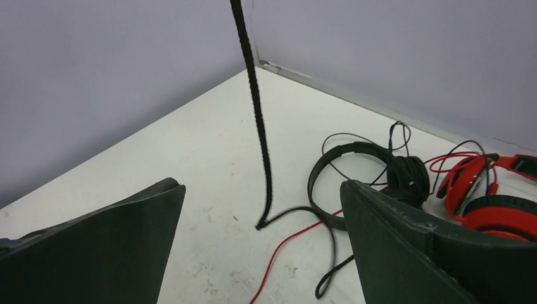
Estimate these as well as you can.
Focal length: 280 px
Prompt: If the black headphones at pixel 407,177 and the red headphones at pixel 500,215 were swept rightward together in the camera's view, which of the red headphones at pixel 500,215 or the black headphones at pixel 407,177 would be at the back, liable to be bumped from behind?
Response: the black headphones

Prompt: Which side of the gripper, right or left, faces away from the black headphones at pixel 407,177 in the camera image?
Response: left

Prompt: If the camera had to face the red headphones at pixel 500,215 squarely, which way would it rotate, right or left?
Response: right

